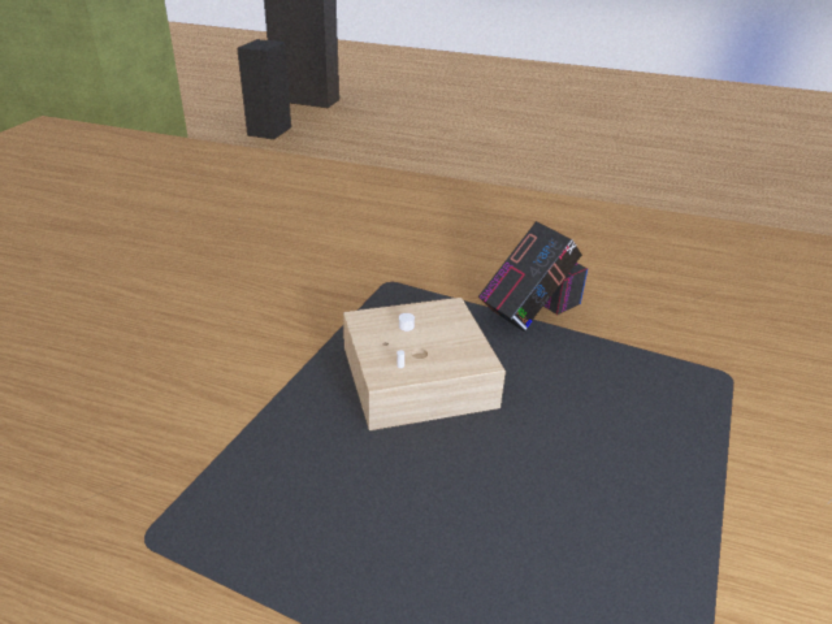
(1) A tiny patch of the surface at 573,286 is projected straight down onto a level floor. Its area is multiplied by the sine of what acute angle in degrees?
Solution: 0
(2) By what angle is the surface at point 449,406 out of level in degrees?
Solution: 90
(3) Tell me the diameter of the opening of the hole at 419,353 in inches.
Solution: 0.5
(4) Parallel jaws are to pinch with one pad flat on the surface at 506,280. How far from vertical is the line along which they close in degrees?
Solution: 41
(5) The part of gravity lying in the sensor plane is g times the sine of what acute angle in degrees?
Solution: 55
